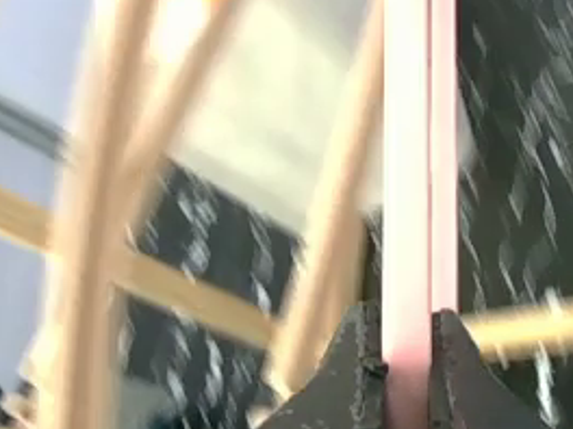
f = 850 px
1. Locate a pink bar and estimate the distance from the camera (cm).
(404, 7), 12.7 cm
2. what is distance of the spot at (31, 354) to the camera
[cm] Tell me briefly.
It's roughly 111.4 cm from the lens.
